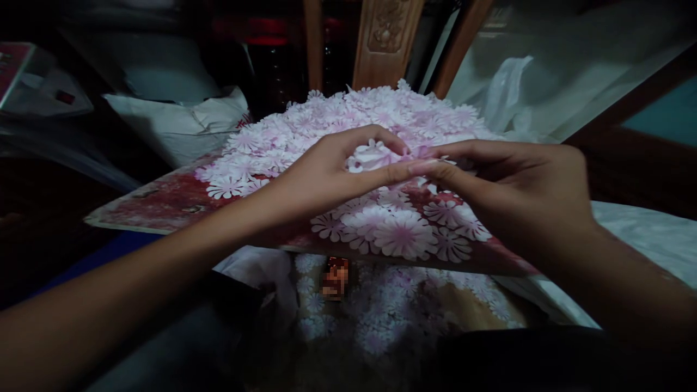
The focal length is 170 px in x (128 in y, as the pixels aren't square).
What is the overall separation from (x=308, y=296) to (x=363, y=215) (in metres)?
0.516

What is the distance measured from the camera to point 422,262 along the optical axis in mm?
188

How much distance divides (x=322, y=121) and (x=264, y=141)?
15.5cm

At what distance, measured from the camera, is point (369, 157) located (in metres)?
0.134

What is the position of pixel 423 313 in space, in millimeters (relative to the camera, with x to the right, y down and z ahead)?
(246, 462, 504)

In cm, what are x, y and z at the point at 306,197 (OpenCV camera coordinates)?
(-2.2, 0.2, 11.0)

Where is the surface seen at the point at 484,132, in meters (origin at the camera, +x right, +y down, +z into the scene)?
(0.341, -0.200, 0.404)

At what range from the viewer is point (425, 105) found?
1.304 feet

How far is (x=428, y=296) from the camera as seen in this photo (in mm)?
547

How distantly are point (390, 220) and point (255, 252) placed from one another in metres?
0.584

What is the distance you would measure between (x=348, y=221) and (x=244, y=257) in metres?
0.564

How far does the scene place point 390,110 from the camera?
0.379 meters

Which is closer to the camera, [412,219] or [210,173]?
[412,219]

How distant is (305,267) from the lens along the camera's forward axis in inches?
23.59

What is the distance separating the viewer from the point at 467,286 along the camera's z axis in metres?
0.576

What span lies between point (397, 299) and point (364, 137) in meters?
0.643

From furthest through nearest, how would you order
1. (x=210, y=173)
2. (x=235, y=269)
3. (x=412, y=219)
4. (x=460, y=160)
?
1. (x=235, y=269)
2. (x=210, y=173)
3. (x=412, y=219)
4. (x=460, y=160)

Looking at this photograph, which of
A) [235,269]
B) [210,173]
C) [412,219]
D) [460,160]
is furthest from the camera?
[235,269]

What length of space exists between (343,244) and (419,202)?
152mm

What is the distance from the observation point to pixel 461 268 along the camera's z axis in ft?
0.617

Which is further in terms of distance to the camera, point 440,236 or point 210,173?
point 210,173

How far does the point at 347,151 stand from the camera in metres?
0.130
